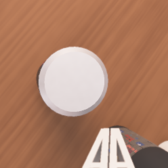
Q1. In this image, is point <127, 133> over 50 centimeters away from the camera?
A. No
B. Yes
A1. A.

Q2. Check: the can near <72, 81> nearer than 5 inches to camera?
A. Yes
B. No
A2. B.

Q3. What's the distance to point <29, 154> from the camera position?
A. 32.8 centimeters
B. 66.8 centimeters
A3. A.

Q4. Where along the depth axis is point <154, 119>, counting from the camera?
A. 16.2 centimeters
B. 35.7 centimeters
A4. B.

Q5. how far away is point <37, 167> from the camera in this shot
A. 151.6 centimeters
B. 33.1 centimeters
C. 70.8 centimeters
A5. B.

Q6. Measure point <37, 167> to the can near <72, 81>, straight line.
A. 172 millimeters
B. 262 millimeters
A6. A.

